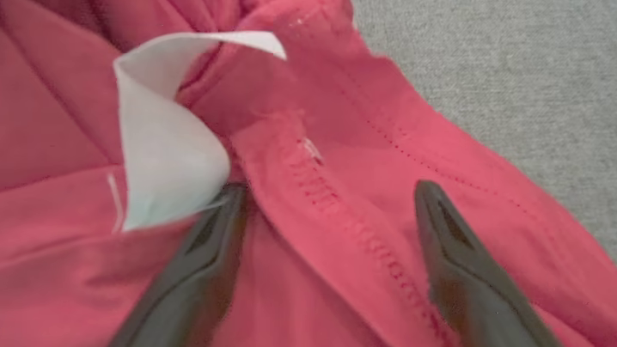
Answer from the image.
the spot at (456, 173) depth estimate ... 0.11 meters
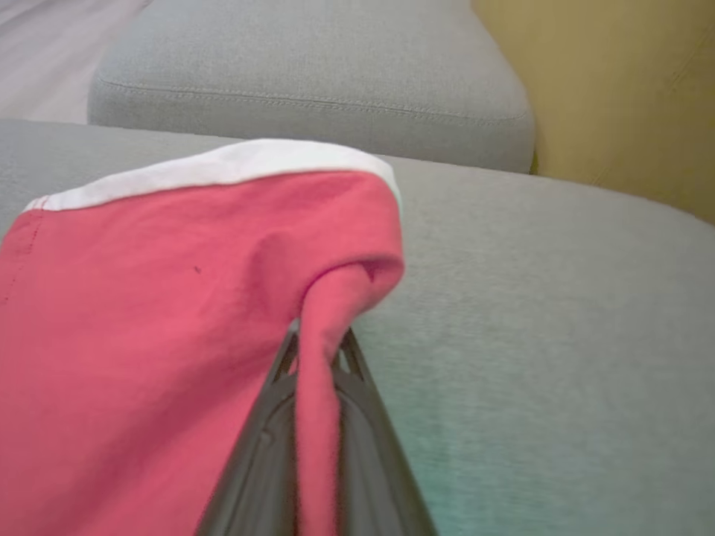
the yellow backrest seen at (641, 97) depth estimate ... 0.38 meters
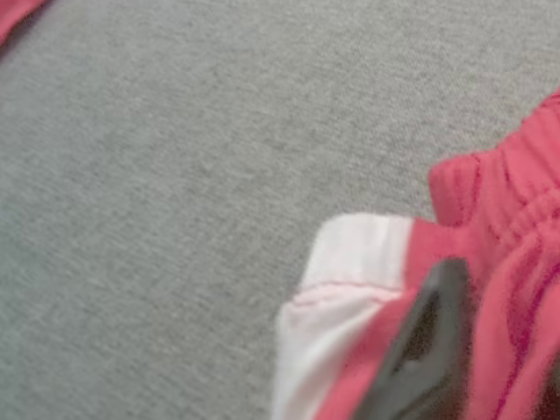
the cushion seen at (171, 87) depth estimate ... 0.21 meters
